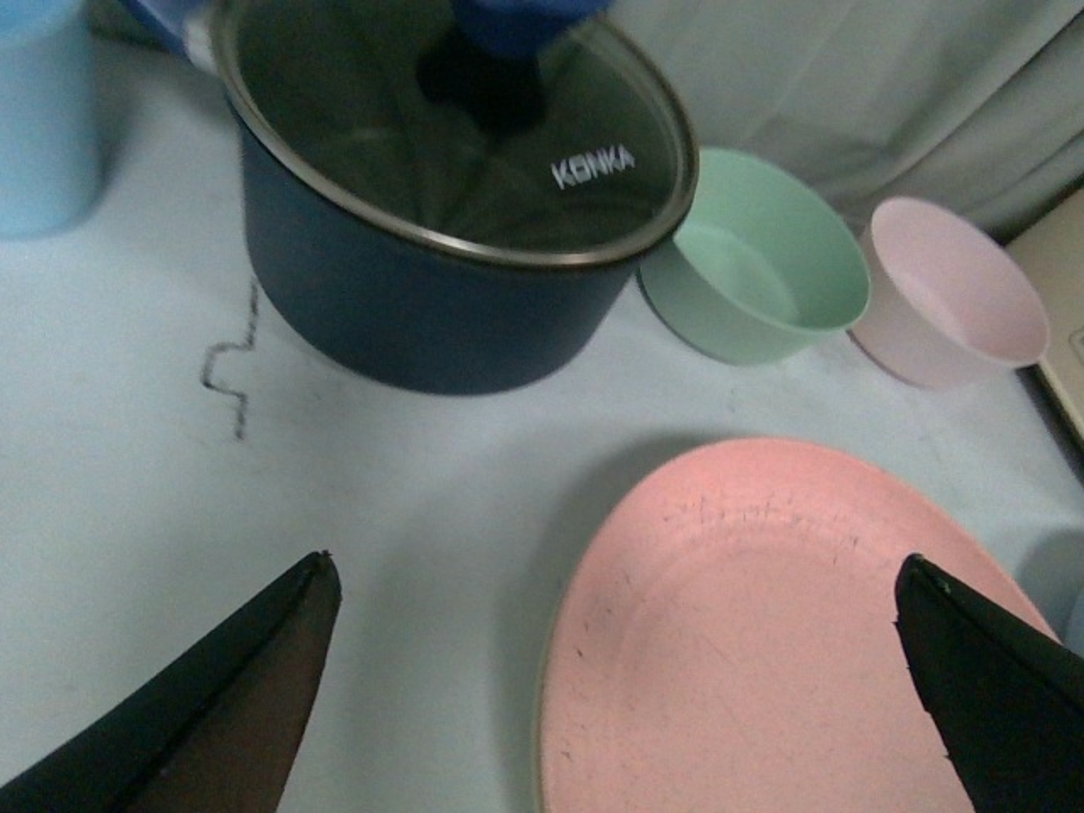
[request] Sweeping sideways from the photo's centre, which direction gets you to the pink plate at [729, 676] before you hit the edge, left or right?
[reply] Right.
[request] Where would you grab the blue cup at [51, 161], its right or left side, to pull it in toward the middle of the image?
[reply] Right.
